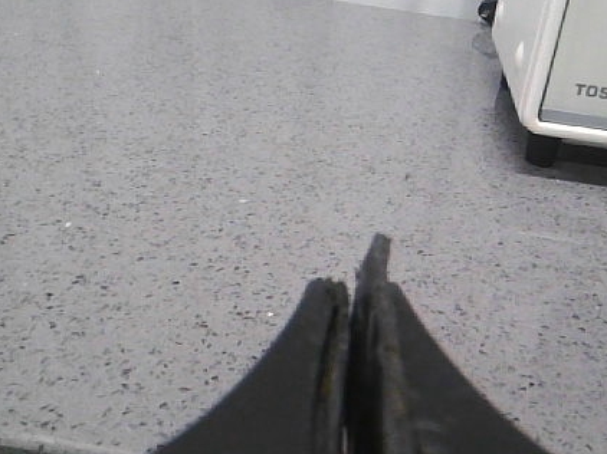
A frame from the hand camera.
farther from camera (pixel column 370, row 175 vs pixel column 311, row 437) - pixel column 370, row 175
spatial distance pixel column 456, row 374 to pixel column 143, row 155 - 11.6 inches
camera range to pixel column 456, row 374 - 3.5 inches
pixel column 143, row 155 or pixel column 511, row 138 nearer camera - pixel column 143, row 155
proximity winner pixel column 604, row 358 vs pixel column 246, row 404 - pixel column 246, row 404
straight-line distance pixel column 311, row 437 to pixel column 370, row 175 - 11.6 inches
